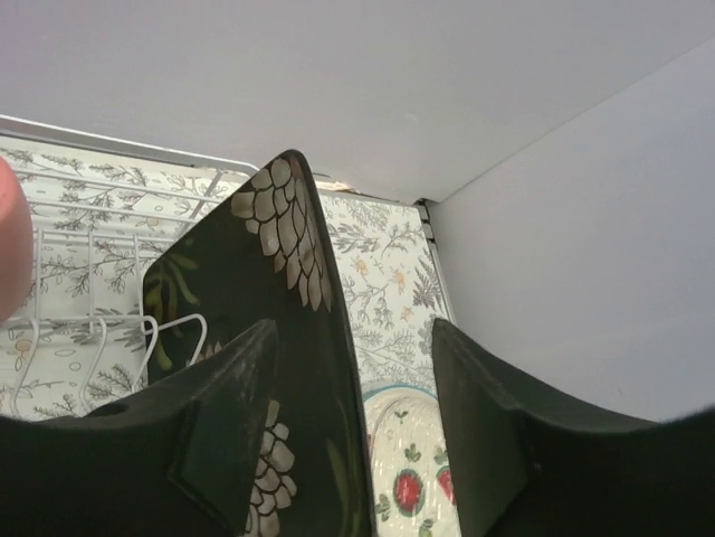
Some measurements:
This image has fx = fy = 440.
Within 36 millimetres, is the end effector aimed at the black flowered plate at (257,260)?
no
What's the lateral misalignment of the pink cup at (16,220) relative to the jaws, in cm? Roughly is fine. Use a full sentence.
Lining my fingers up with the pink cup at (16,220) takes a sideways move of 15 centimetres to the left.
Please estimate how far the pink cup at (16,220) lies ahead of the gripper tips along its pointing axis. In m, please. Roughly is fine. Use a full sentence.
Depth-wise, along the approach, the pink cup at (16,220) lies in front of the fingers by 0.06 metres.
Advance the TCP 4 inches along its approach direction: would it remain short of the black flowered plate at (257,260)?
no
